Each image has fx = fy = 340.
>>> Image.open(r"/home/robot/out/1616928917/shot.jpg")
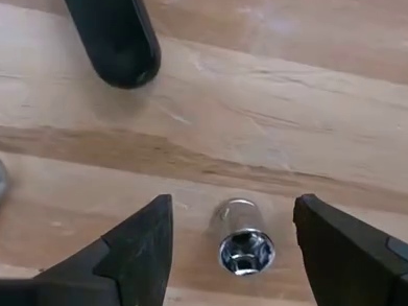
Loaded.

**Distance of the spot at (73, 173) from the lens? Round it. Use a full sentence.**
From the viewpoint of this photo, the spot at (73, 173) is 0.11 m away.

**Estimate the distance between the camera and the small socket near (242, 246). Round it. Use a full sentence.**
The small socket near (242, 246) appears at a camera distance of 0.11 m.

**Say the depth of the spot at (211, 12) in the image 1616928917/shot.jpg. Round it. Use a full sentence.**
As far as I can tell, the spot at (211, 12) in the image 1616928917/shot.jpg is 0.10 m from the camera.

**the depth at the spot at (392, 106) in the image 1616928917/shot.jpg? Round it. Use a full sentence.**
The camera sees the spot at (392, 106) in the image 1616928917/shot.jpg at a depth of 0.11 m.

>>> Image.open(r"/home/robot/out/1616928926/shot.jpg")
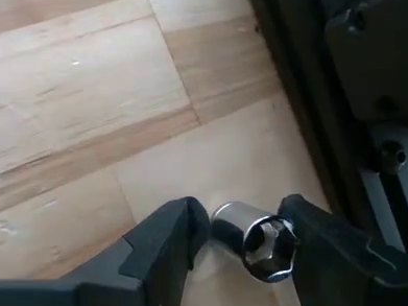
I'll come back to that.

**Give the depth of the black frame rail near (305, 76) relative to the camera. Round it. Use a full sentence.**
Looking through the camera, the black frame rail near (305, 76) is about 0.11 m away.

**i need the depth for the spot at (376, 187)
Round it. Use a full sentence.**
Measured from the camera, the spot at (376, 187) is 0.09 m away.

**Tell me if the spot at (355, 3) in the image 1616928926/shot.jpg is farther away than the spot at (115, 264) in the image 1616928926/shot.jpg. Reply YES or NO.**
YES

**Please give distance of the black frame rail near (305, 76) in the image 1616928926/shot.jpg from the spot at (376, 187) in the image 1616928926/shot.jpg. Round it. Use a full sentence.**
From the black frame rail near (305, 76) in the image 1616928926/shot.jpg to the spot at (376, 187) in the image 1616928926/shot.jpg it is 0.04 m.

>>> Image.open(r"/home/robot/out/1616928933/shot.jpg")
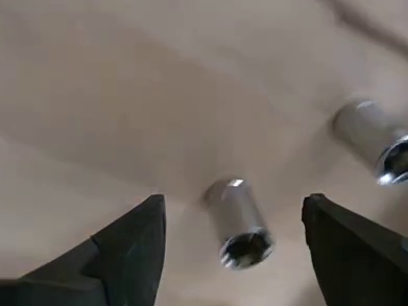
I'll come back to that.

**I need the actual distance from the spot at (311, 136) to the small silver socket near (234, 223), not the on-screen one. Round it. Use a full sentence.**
A straight line from the spot at (311, 136) to the small silver socket near (234, 223) would be 0.04 m long.

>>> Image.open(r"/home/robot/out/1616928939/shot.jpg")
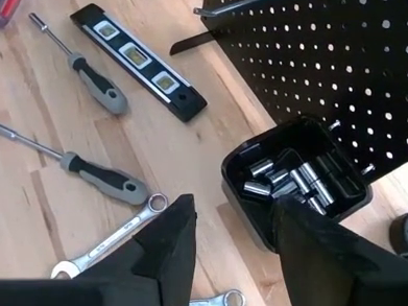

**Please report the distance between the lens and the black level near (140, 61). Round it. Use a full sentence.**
The black level near (140, 61) lies at roughly 0.45 m from the camera.

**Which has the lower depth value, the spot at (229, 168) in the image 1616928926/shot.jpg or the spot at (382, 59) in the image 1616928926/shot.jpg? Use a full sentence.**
Of the spot at (229, 168) in the image 1616928926/shot.jpg and the spot at (382, 59) in the image 1616928926/shot.jpg, the one in front from the camera's view is the spot at (382, 59) in the image 1616928926/shot.jpg.

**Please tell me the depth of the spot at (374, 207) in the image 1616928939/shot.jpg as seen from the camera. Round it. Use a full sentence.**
The distance from the camera to the spot at (374, 207) in the image 1616928939/shot.jpg is 0.41 m.

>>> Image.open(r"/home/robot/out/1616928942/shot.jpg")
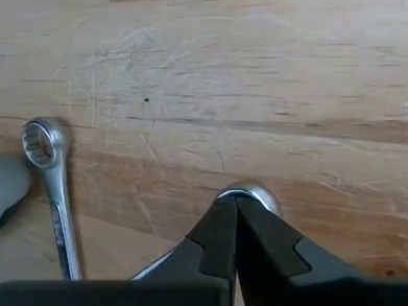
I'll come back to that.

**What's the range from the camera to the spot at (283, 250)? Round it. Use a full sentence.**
The depth at the spot at (283, 250) is 0.07 m.

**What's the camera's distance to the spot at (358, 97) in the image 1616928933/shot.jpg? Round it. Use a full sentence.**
The spot at (358, 97) in the image 1616928933/shot.jpg lies at roughly 0.12 m from the camera.

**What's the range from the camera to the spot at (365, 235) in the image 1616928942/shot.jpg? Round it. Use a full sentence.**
The spot at (365, 235) in the image 1616928942/shot.jpg sits 0.08 m from the camera.

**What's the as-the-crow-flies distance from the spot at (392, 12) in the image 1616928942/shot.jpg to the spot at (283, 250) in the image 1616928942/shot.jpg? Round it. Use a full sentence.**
In the real scene, the spot at (392, 12) in the image 1616928942/shot.jpg and the spot at (283, 250) in the image 1616928942/shot.jpg are separated by 0.06 m, point to point.

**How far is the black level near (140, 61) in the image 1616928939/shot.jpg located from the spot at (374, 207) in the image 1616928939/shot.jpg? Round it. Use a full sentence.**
Measured point to point, the black level near (140, 61) in the image 1616928939/shot.jpg and the spot at (374, 207) in the image 1616928939/shot.jpg are 0.35 m apart.

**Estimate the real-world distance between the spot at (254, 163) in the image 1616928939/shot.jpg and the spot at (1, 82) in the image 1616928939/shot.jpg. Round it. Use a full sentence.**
Measured point to point, the spot at (254, 163) in the image 1616928939/shot.jpg and the spot at (1, 82) in the image 1616928939/shot.jpg are 0.33 m apart.

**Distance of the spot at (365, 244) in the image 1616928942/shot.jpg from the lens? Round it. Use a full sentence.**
The distance between the camera and the spot at (365, 244) in the image 1616928942/shot.jpg comes out to 0.08 m.

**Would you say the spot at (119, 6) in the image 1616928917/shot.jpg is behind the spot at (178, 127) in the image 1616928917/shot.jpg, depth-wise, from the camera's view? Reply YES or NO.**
NO

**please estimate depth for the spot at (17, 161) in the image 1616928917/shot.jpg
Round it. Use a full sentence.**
Measured from the camera, the spot at (17, 161) in the image 1616928917/shot.jpg is 0.11 m away.

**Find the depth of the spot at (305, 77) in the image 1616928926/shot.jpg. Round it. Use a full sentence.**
The spot at (305, 77) in the image 1616928926/shot.jpg is at a depth of 0.11 m.

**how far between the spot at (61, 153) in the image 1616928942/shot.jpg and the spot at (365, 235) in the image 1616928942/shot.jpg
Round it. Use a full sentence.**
The Euclidean distance from the spot at (61, 153) in the image 1616928942/shot.jpg to the spot at (365, 235) in the image 1616928942/shot.jpg measures 0.11 m.

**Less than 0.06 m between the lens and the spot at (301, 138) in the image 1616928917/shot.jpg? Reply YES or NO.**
NO

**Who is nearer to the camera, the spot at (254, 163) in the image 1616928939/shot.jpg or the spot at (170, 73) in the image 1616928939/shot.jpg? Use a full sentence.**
Between the spot at (254, 163) in the image 1616928939/shot.jpg and the spot at (170, 73) in the image 1616928939/shot.jpg, the one more in the foreground is the spot at (254, 163) in the image 1616928939/shot.jpg.

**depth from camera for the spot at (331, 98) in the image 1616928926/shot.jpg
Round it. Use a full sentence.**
The depth at the spot at (331, 98) in the image 1616928926/shot.jpg is 0.10 m.

